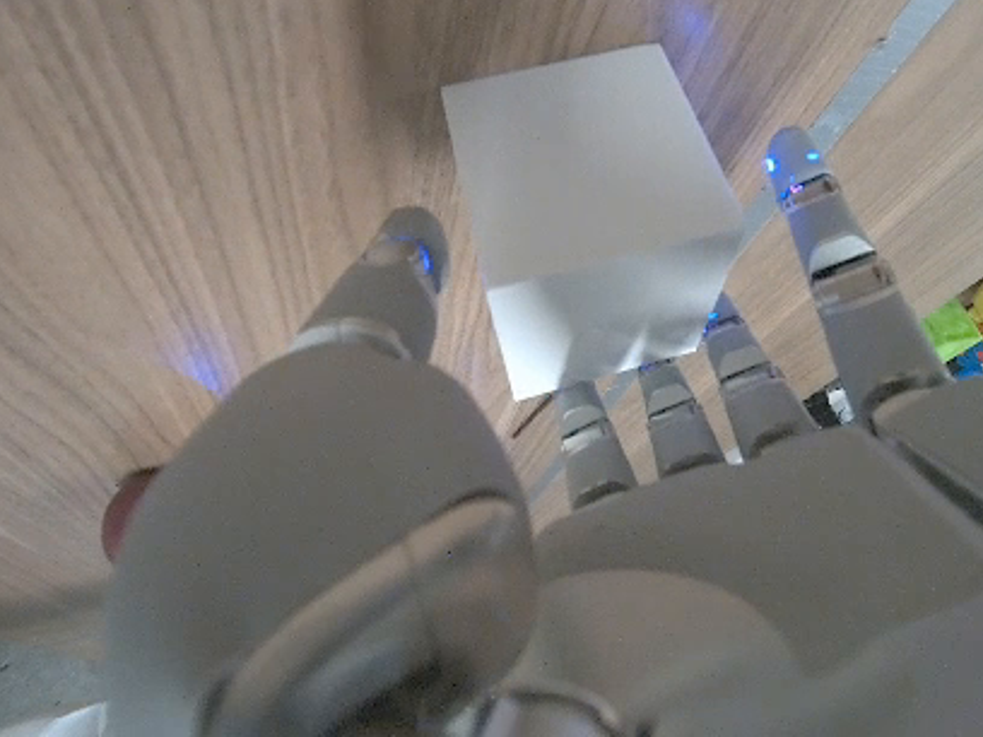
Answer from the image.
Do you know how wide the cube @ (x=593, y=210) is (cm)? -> 6.5 centimeters.
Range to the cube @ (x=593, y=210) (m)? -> 0.134 meters.
